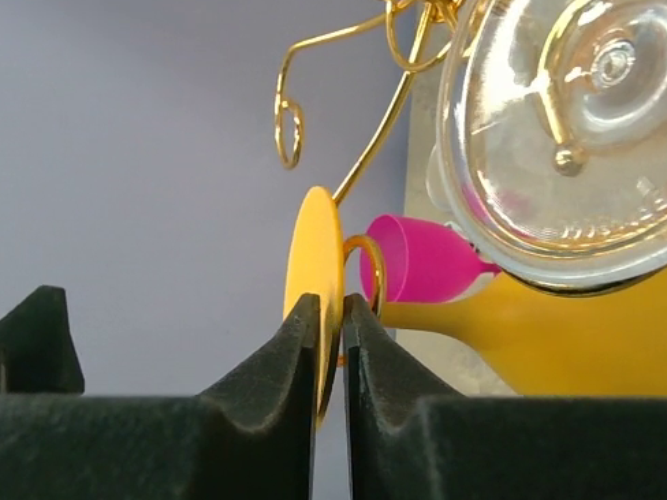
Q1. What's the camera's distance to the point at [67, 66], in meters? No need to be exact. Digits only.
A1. 0.62

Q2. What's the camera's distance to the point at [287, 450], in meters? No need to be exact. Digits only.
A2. 0.08

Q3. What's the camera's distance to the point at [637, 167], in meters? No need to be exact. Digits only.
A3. 0.08

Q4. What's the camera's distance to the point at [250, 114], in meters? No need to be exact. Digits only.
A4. 0.71

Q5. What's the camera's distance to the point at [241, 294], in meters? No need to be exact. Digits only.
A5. 0.71

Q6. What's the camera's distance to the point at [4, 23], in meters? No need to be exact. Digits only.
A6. 0.59

